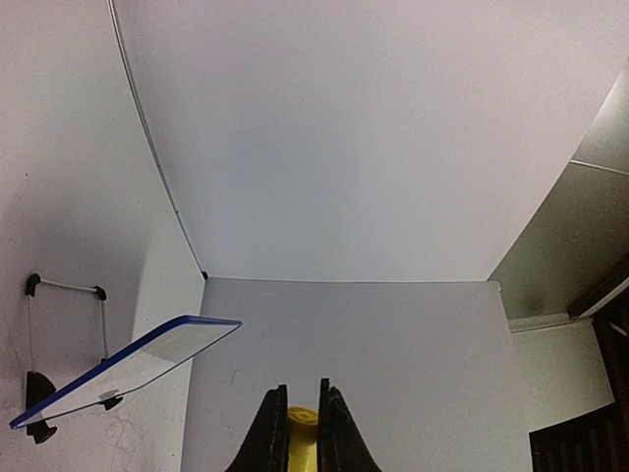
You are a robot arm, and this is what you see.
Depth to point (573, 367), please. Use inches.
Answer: Somewhere near 47.6 in.
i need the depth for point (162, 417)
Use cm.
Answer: 58.4 cm from the camera.
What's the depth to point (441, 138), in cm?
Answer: Somewhere near 59.4 cm.
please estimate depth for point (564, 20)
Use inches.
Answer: The depth is 14.5 in.
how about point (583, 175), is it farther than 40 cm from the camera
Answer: Yes.
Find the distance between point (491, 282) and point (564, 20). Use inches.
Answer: Looks like 35.1 in.
